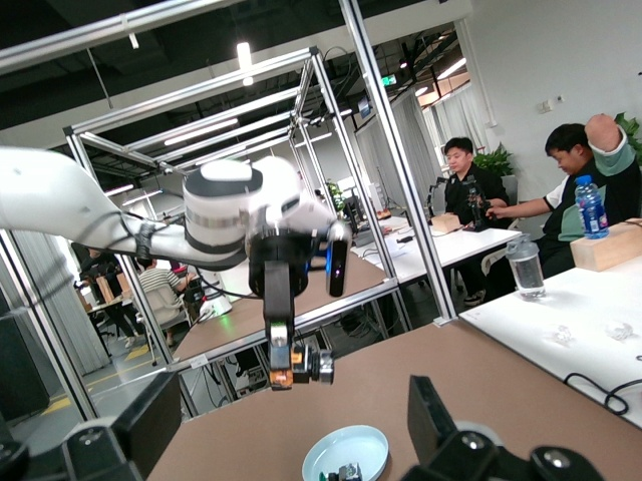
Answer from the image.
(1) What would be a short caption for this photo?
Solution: Robot arm over a brown workbench
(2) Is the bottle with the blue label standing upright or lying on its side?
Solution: Standing upright
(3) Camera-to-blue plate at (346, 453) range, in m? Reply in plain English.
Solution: About 0.800 metres.
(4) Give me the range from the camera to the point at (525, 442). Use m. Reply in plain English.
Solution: 0.691 metres from the camera.
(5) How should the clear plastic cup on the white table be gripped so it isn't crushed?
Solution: Gently, with light pressure
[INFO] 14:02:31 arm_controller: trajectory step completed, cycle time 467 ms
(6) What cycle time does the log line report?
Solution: The log line reports a cycle time of 467 ms.
